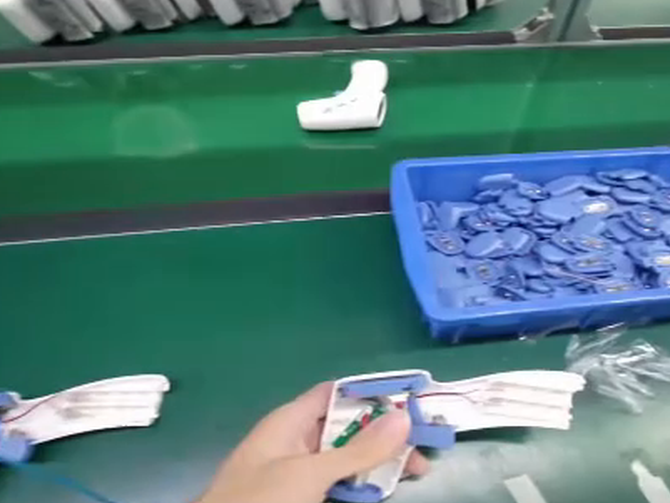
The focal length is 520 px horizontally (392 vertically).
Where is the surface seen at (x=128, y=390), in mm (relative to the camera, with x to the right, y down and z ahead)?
(-131, 120, 356)

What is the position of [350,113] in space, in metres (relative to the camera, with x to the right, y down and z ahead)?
(0.018, -0.184, 0.535)

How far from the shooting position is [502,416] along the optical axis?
0.908 ft

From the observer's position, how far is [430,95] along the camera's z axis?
82.4 centimetres

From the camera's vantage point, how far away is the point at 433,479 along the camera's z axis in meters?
0.314

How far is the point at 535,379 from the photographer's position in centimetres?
27.6

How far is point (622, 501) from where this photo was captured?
0.284 m

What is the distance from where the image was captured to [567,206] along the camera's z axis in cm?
39.9

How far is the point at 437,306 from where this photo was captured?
0.316 m

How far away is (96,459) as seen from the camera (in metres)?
0.338

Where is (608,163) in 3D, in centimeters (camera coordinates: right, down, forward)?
(22.4, -9.6, 40.2)

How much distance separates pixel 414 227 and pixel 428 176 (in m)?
0.088

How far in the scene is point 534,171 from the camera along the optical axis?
40.9cm
